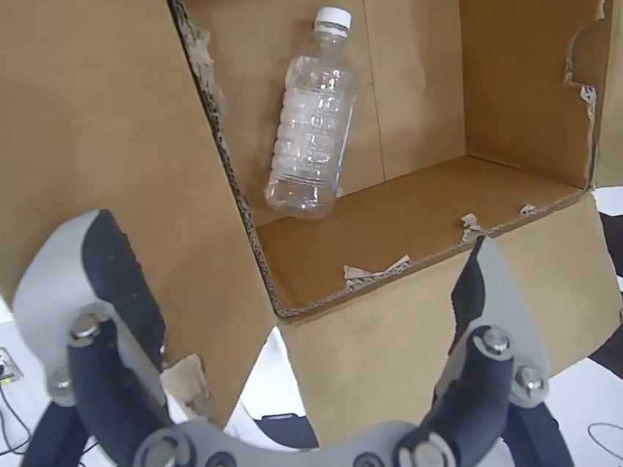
Relative to the cardboard box @ (536, 53), where is the plastic bottle @ (319, 83) along the camera's left/right, up/down and forward/back axes?
Options: 0.194m right, 0.027m down, 0.006m forward | 0.194m right, 0.027m up, 0.006m forward | 0.194m left, 0.027m up, 0.006m forward | 0.194m left, 0.027m down, 0.006m forward
Answer:
0.194m left, 0.027m down, 0.006m forward
Is the plastic bottle @ (319, 83) too wide for a 0.04m grip?
Options: No | Yes
Answer:
Yes
